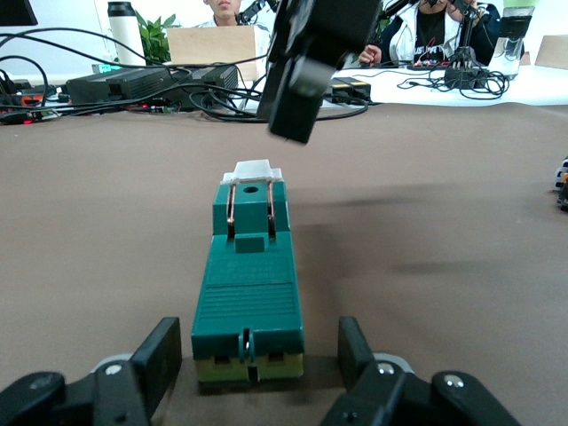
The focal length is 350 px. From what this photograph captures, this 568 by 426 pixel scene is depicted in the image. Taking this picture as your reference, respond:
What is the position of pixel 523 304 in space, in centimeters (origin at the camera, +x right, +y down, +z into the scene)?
(12.4, 4.6, 17.8)

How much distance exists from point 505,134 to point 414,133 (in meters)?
0.12

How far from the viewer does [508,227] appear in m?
0.25

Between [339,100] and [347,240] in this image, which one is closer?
[347,240]

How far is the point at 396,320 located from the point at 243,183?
117mm

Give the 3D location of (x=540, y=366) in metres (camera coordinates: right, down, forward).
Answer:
(0.109, 0.064, 0.146)

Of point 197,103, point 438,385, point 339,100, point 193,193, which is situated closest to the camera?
point 438,385

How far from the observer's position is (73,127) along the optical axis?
543 mm

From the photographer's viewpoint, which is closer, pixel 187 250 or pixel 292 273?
pixel 292 273

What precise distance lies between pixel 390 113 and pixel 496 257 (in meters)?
0.41

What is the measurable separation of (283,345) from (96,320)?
10.7 centimetres

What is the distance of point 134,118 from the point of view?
0.59 m

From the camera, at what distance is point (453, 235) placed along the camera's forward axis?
0.24 metres

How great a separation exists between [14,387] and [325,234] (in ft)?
0.60

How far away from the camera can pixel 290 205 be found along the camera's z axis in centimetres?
28.8

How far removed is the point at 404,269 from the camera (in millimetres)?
208

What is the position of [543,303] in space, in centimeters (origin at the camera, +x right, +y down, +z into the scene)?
(13.5, 4.5, 17.9)

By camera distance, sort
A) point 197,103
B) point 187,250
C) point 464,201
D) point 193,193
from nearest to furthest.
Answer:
point 187,250 < point 464,201 < point 193,193 < point 197,103

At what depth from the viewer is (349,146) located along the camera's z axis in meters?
0.42

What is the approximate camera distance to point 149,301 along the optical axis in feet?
0.62

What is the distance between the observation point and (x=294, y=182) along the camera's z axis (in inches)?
12.97

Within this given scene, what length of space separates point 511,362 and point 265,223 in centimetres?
13.1

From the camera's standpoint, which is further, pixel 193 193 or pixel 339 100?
pixel 339 100
